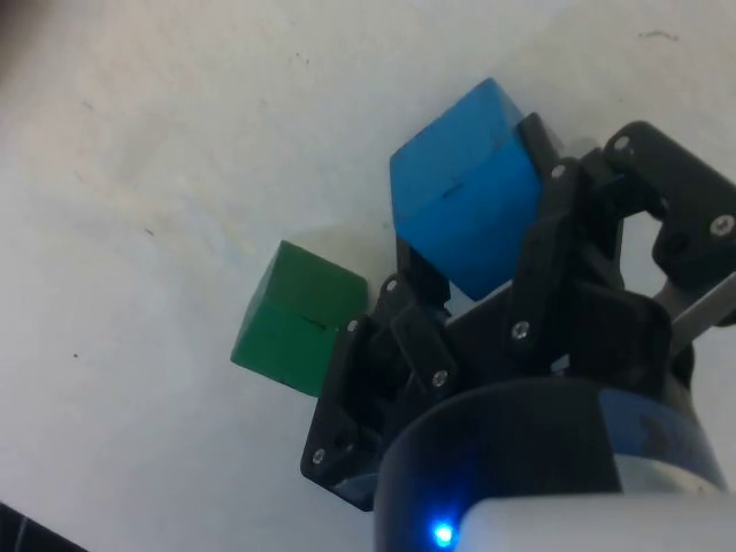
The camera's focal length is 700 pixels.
From where this photo was taken, how far away is the green block at (297,319)? Measure in mm. Answer: 329 mm.
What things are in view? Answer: A blue block, a green block, a black gripper and a pale surface.
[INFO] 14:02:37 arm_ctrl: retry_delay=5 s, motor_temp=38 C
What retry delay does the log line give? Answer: The log line gives a retry delay of 5 s.
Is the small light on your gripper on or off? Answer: The small light is on.
Range to the point at (74,177)? Measure in mm. Answer: 350 mm.
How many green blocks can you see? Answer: There is one green block.
